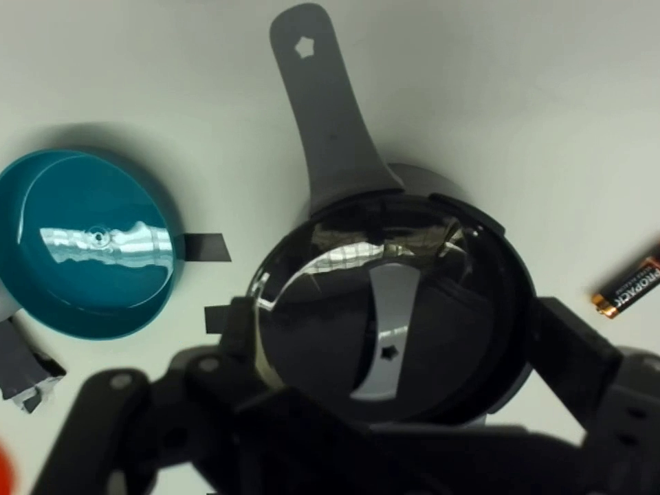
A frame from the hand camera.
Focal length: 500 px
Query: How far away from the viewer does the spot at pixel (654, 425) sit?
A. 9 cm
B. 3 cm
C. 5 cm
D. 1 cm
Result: A. 9 cm
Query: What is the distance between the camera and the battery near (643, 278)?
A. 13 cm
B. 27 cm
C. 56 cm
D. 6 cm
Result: B. 27 cm
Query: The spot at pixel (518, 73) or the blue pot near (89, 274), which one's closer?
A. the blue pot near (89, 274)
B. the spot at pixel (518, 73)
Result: B. the spot at pixel (518, 73)
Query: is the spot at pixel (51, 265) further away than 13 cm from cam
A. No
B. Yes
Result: B. Yes
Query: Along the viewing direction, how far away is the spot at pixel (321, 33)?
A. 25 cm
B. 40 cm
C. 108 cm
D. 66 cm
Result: A. 25 cm
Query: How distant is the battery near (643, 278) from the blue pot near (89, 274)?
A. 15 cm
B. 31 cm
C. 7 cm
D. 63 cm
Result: B. 31 cm
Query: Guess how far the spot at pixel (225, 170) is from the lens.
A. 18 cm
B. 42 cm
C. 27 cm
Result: C. 27 cm
